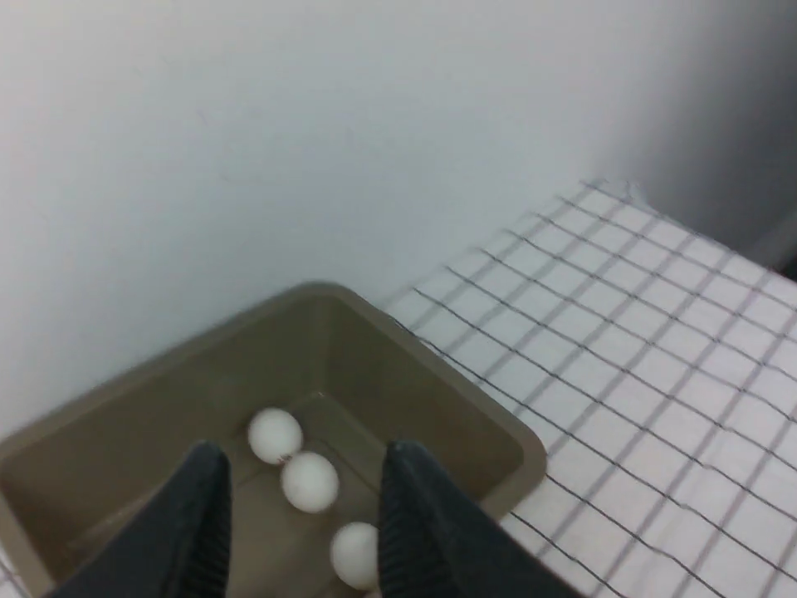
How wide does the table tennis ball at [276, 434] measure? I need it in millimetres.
39 mm
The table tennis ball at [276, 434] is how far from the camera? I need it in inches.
21.7 in
